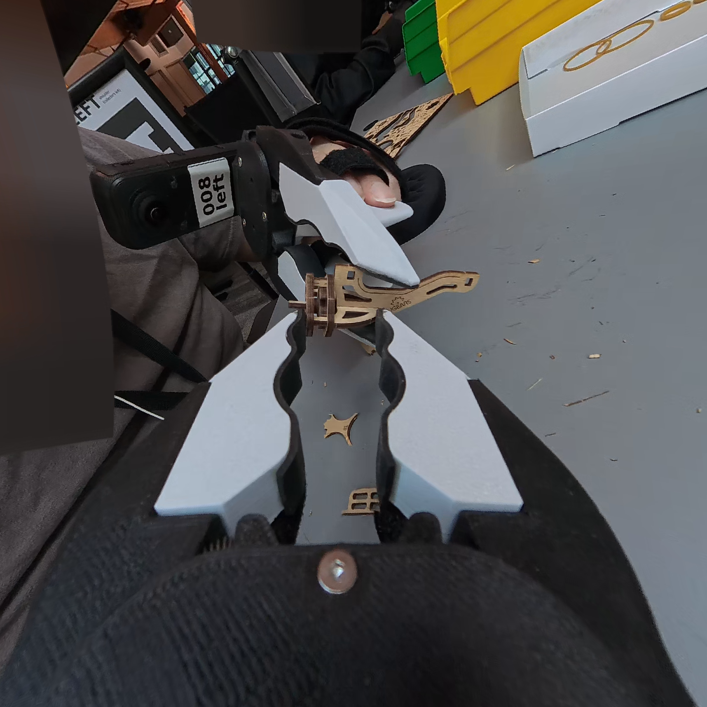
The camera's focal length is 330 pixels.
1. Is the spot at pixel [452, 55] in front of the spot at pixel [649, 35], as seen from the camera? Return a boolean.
false
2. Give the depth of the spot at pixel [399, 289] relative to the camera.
15.7 cm
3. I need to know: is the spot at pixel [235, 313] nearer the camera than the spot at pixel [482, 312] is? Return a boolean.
false
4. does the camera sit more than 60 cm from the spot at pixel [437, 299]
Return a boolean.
false
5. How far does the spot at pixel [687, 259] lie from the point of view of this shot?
16.6 cm
